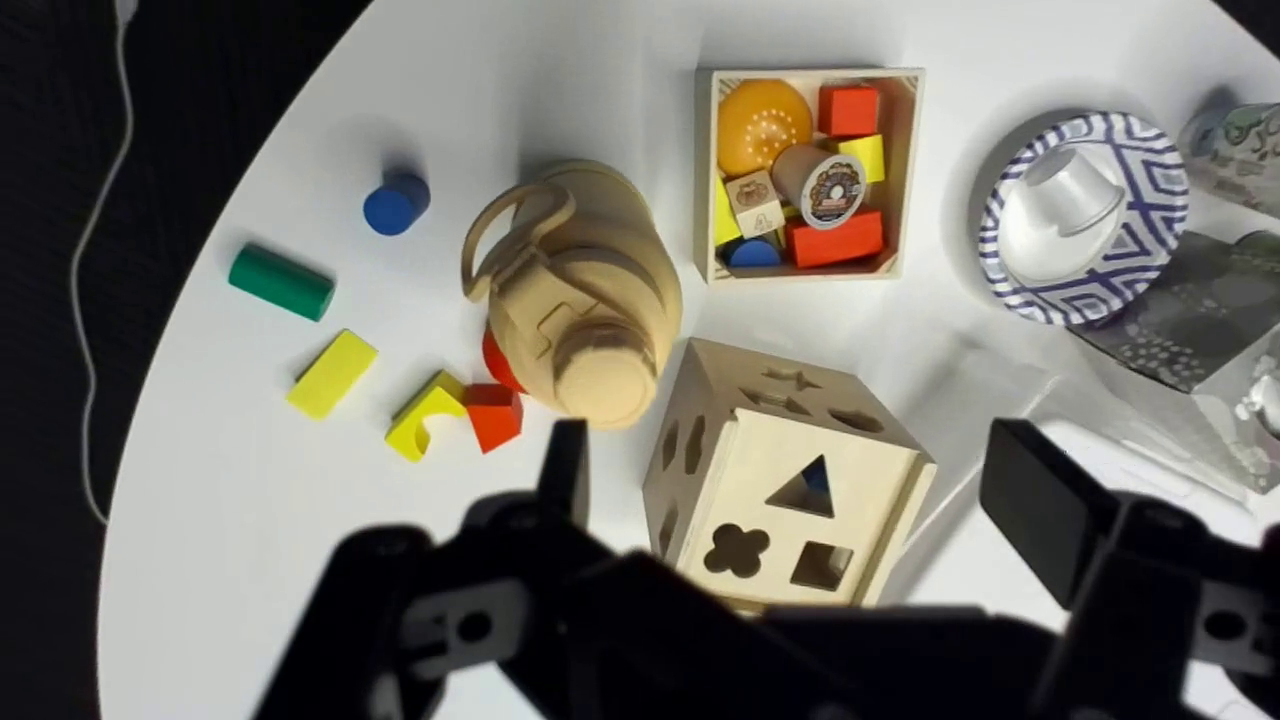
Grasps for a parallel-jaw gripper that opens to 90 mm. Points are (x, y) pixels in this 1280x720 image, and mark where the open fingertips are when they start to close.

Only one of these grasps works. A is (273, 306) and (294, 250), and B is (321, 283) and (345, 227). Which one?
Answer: A

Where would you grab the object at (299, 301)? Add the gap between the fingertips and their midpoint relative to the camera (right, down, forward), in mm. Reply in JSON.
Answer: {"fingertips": [[274, 309], [299, 250]], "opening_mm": 47, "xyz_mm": [-246, -56, 504]}

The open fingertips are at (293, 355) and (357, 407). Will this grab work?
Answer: Yes

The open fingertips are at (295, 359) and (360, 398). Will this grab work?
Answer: Yes

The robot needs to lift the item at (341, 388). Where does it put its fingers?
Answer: [[298, 357], [358, 400]]

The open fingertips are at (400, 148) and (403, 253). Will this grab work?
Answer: Yes

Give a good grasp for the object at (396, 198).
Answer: [[368, 171], [426, 232]]

